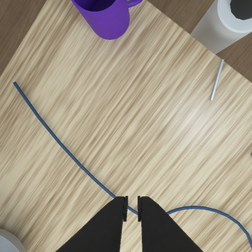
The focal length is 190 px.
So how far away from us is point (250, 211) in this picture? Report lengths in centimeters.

38.5 centimeters from the camera.

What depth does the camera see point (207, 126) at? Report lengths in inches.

Estimated at 14.5 inches.

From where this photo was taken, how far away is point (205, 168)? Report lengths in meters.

About 0.381 meters.

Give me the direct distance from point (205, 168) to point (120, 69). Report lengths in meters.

About 0.256 meters apart.

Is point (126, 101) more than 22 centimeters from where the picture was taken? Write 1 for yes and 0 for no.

1

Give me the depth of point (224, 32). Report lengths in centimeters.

Estimated at 34.3 centimeters.

